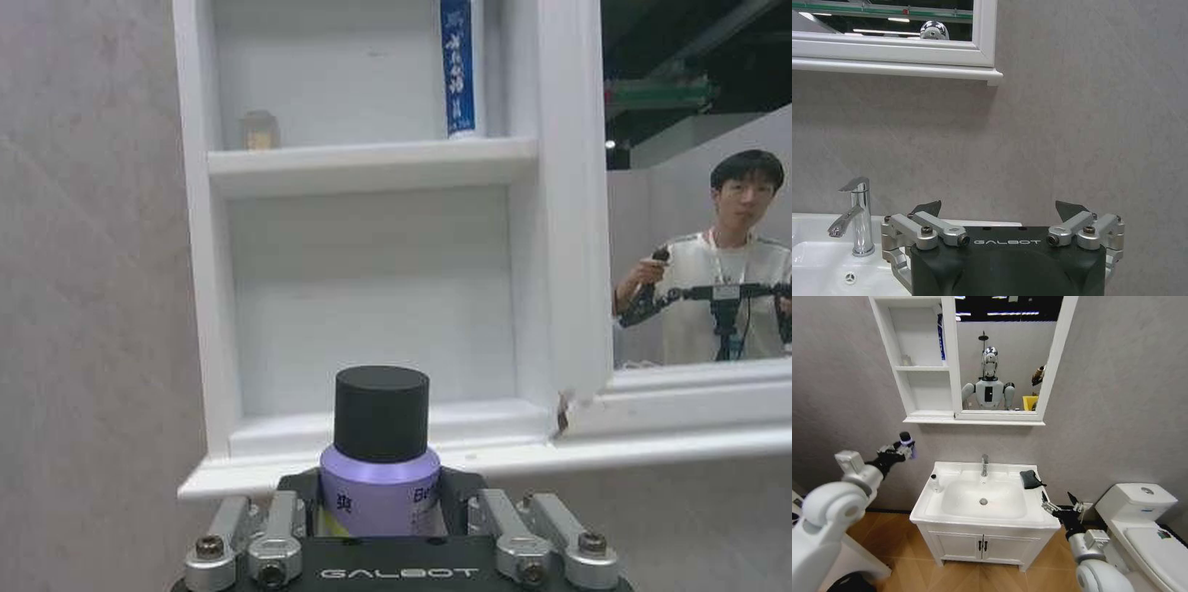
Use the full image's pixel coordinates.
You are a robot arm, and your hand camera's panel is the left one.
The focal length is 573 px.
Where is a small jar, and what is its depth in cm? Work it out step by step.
Location: (259, 131)
Opposite edges: (242, 132), (276, 128)
Apparent span = sqrt((276 - 242)^2 + (132 - 128)^2) = 34 px
Real span: about 2.9 cm
Depth = focal length * real span / apparent span = 573 * 2.9 / 34 = 48.9 cm
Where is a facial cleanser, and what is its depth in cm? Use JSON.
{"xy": [458, 66], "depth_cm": 48.9}
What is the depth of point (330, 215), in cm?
53.3
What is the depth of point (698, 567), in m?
0.57
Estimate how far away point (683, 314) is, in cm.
47.7
